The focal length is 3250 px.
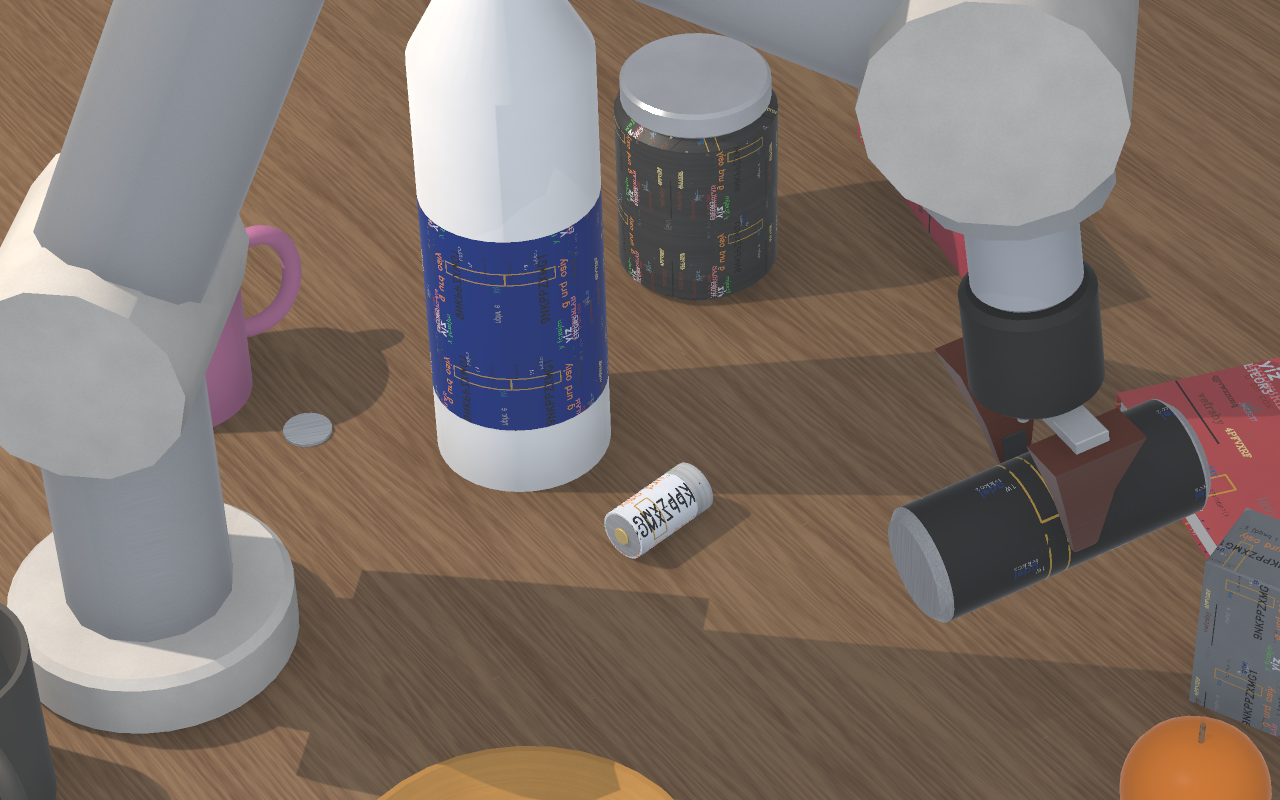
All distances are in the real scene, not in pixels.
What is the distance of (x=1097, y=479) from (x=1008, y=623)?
20.6 centimetres

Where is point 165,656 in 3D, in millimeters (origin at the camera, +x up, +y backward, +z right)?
(-117, -1481, -216)

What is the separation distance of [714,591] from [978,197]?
1.224 feet

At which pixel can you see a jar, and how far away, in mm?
[696,166], 1667 mm

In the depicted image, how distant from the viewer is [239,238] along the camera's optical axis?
1438 mm

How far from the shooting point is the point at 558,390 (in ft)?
5.183

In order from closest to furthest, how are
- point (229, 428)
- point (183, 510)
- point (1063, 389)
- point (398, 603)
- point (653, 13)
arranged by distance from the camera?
point (1063, 389) < point (183, 510) < point (398, 603) < point (229, 428) < point (653, 13)

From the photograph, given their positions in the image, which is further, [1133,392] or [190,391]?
[1133,392]

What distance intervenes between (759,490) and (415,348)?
0.212m

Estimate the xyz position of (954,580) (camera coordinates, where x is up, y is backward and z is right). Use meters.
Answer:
(-0.076, -1.366, 0.132)

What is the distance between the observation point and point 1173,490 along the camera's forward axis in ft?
4.569

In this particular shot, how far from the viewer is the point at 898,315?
1716mm

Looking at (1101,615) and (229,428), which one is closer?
(1101,615)

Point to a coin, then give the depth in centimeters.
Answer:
(307, 429), 165.3 centimeters

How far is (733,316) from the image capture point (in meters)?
1.719

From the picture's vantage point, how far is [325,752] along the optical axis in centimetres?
148.1

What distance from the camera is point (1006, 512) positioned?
4.506 feet

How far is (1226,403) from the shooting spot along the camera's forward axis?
1629 millimetres

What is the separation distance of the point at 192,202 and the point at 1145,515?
424 millimetres
